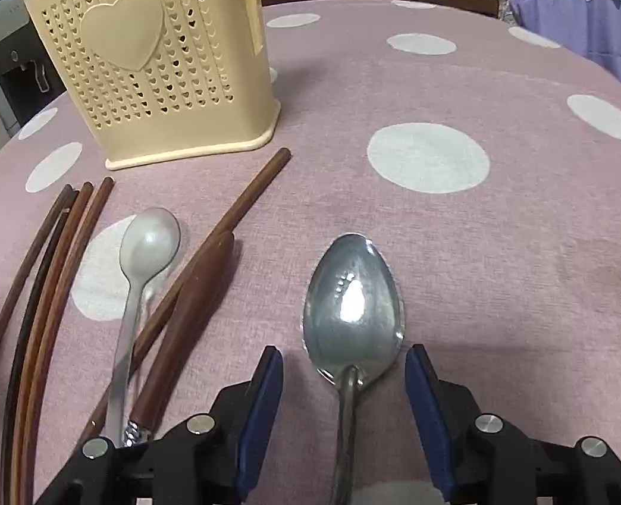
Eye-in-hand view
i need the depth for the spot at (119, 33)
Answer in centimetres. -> 15.9 centimetres
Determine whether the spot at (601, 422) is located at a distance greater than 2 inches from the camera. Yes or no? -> yes
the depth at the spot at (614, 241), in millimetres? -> 143 millimetres
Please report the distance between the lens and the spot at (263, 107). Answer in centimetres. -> 22.2 centimetres
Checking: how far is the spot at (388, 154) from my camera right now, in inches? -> 8.0 inches
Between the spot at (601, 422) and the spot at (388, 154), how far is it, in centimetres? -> 17.6 centimetres
